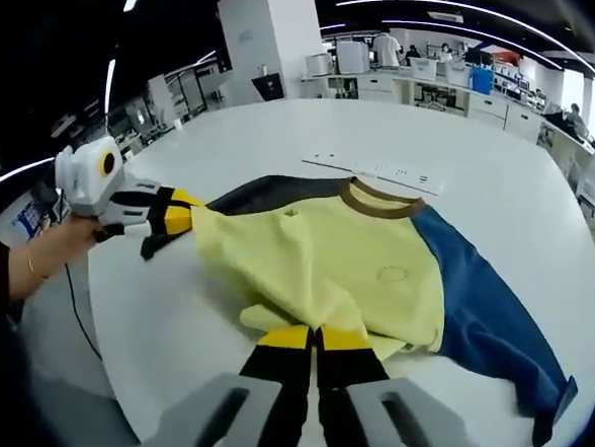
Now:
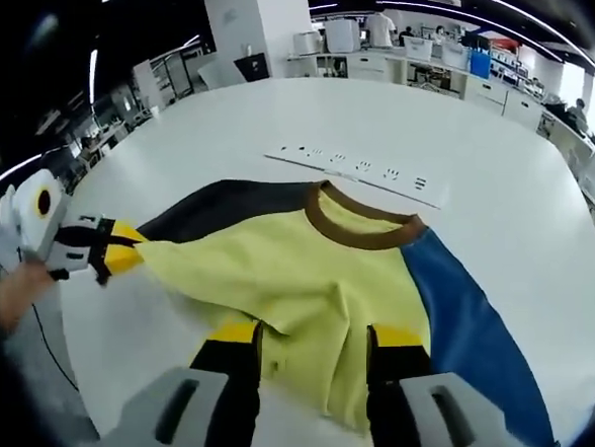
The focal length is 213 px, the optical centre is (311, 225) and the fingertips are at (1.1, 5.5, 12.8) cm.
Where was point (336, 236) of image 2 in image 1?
[364, 211]
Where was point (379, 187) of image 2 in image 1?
[393, 181]
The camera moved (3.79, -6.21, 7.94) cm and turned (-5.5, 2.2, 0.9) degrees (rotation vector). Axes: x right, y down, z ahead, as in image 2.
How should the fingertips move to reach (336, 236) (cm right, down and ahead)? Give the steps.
Same point in image 1: (364, 211)
Lens distortion: small
Without the rotation = (364, 211) rotated by (5.5, -2.2, -0.9) degrees = (356, 190)
Shift in y = 190 - 236 = -46 px
Pixels from centre = 190 - 225 = -35 px
Depth = (focal length * move down - pixels from centre * move ahead) / shift = (213 * (-6.21) - (-35) * 7.94) / (-46) = (-1322.73 - (-277.9)) / (-46) = -1044.83 / (-46) = 22.7 cm
Right of the camera = (x - centre x) * depth / focal length = (336 - 311) * 22.7 / 213 = 2.7 cm
Down from the camera = (y - centre y) * depth / focal length = (236 - 225) * 22.7 / 213 = 1.2 cm
Offset = (right, down, depth) - fingertips = (2.7, 1.2, 22.7) - (1.1, 5.5, 12.8) = (1.6, -4.3, 9.9) cm
Between the fingers? no
